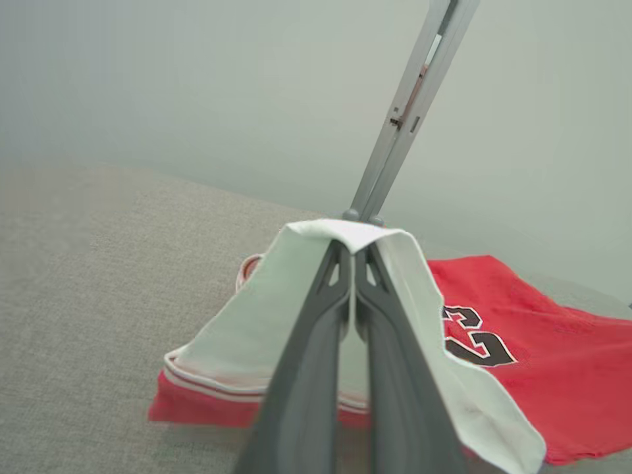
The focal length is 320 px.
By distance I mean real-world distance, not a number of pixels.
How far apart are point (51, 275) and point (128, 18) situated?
551 millimetres

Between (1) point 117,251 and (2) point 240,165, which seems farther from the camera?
(2) point 240,165

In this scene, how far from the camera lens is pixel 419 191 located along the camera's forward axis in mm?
764

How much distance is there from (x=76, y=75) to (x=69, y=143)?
0.157 metres

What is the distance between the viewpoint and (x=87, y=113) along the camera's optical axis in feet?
2.280

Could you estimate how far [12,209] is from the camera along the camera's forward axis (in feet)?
1.077

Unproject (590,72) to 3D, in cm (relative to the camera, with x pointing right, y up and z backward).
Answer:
(56.8, 34.2, -59.0)

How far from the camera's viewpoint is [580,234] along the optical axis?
2.662ft

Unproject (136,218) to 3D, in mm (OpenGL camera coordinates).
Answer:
(-193, 21, -361)

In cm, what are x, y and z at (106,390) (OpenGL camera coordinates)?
(-13.8, -10.2, -22.1)

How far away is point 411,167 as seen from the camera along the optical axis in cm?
72.9

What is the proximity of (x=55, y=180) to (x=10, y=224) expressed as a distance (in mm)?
91

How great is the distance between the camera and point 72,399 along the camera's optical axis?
0.697ft

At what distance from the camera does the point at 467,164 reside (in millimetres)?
717

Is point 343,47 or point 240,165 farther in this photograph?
point 240,165

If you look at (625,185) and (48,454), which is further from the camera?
(625,185)

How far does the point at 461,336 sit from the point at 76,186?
456 mm

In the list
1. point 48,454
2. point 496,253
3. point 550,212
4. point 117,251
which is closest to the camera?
point 48,454

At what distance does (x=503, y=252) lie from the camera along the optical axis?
852 millimetres

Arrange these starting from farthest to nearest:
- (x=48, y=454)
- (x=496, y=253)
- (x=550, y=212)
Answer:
(x=496, y=253) → (x=550, y=212) → (x=48, y=454)

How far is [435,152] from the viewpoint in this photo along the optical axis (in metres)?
0.705

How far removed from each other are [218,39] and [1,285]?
53.8 centimetres

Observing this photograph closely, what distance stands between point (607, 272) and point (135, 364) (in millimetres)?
1202
